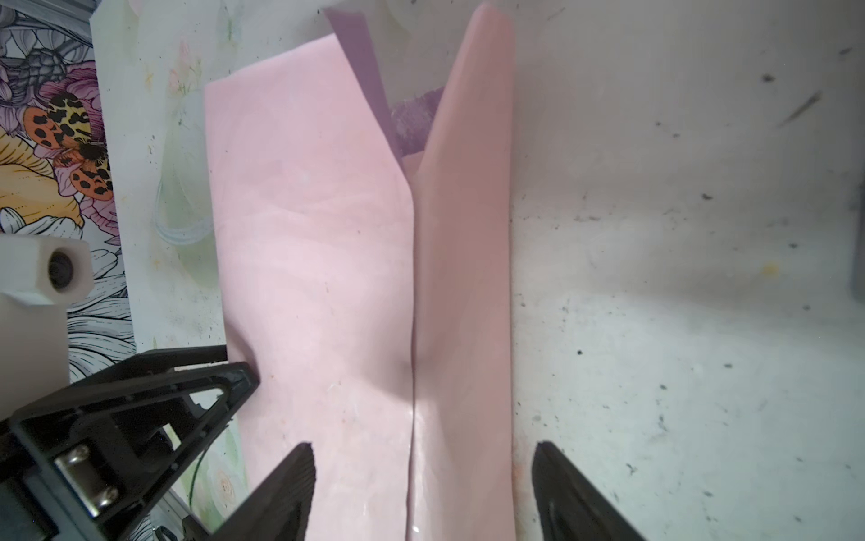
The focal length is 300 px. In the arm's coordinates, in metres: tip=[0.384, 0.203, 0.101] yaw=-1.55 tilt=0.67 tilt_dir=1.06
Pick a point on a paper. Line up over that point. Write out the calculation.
Paper: pixel (318, 257)
Where the gripper would land: (507, 367)
Error right in the image ≈ -0.050 m
Error up in the image ≈ 0.057 m
Image right, in the arm's axes = (cos(yaw), sin(yaw)) = (cos(-1.55), sin(-1.55)) = (0.021, -1.000)
Image up, in the arm's axes = (-sin(yaw), cos(yaw)) = (1.000, 0.021)
Move = error right × image right + error up × image up = -0.050 × (0.021, -1.000) + 0.057 × (1.000, 0.021) = (0.056, 0.051) m
Target = tip + move = (0.384, 0.203) + (0.056, 0.051) = (0.440, 0.254) m
Distance to move = √(0.056² + 0.051²) = 0.076 m
Lined up before moving (within 0.02 m)? 0.076 ≥ 0.02, so no
